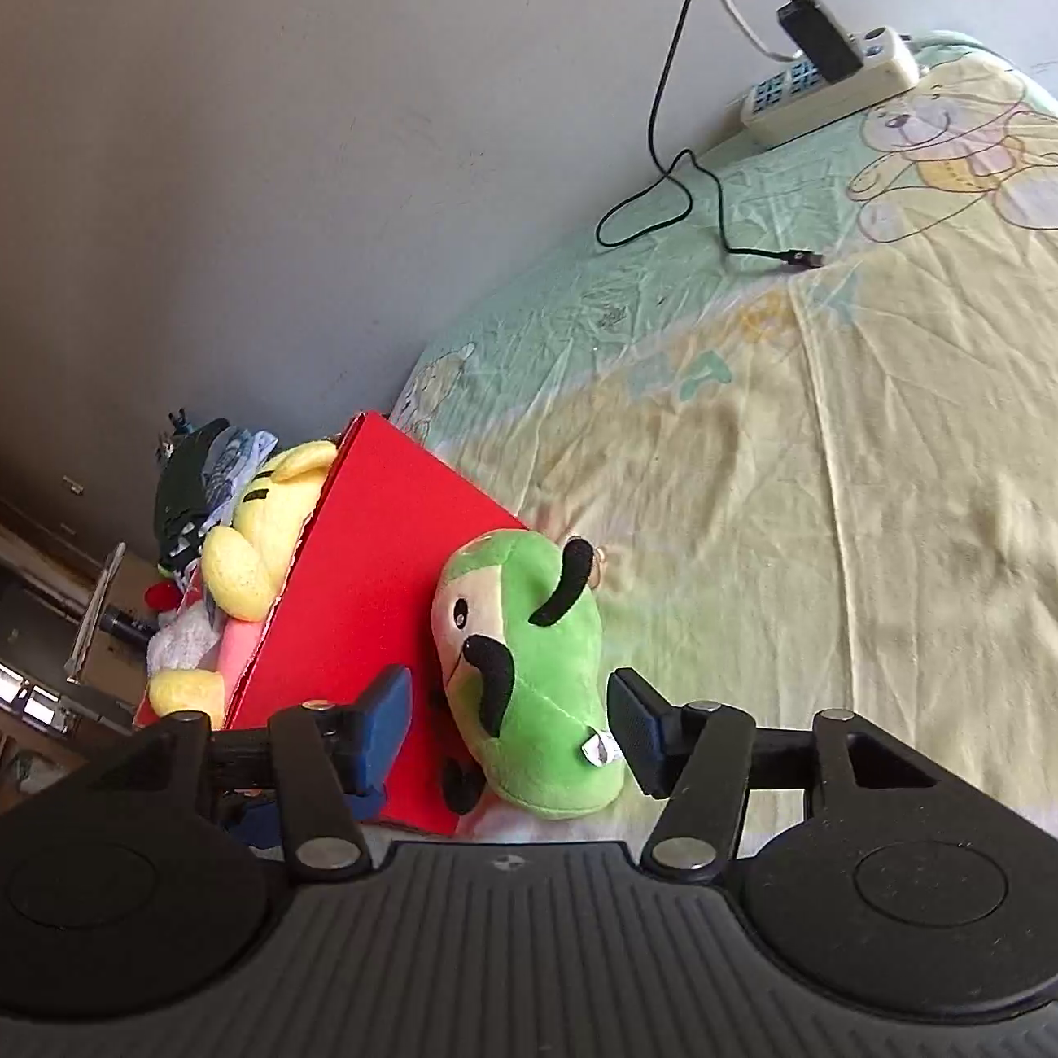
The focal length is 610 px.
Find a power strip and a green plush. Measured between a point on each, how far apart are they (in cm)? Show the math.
Power strip: at (796, 101), depth ≈ 35.9 cm
Green plush: at (516, 618), depth ≈ 23.7 cm
Offset across the image ≈ 44.1 cm
Depth offset = 35.9 - 23.7 = 12.2 cm
Distance = √(offset across the image² + depth offset²) = √(44.1² + 12.2²) = 45.8 cm
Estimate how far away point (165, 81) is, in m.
0.51
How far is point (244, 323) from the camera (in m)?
0.88
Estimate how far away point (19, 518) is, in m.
2.16
